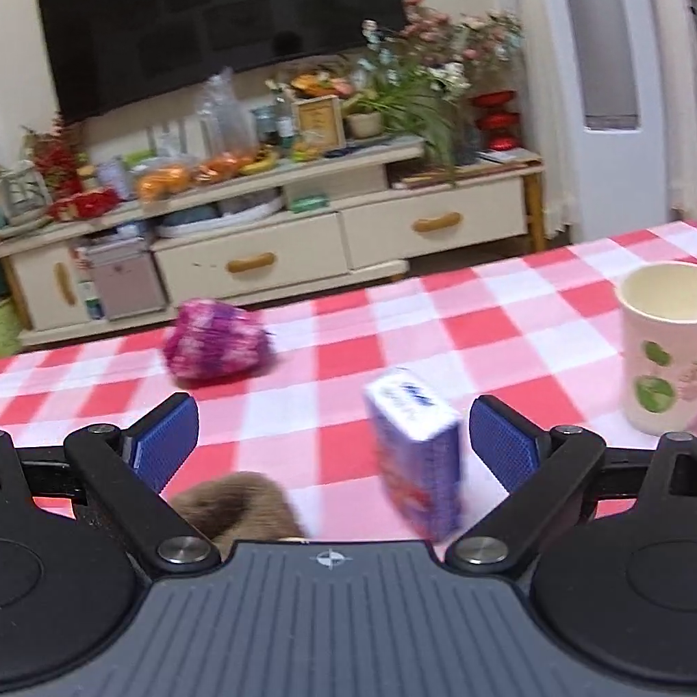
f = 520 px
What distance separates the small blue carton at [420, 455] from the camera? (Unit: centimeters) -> 19.0
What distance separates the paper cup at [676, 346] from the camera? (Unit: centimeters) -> 22.5
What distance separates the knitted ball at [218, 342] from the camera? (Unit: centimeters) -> 40.1
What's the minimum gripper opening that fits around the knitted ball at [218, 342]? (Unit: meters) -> 0.088
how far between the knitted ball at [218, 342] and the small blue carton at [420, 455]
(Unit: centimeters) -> 24.6
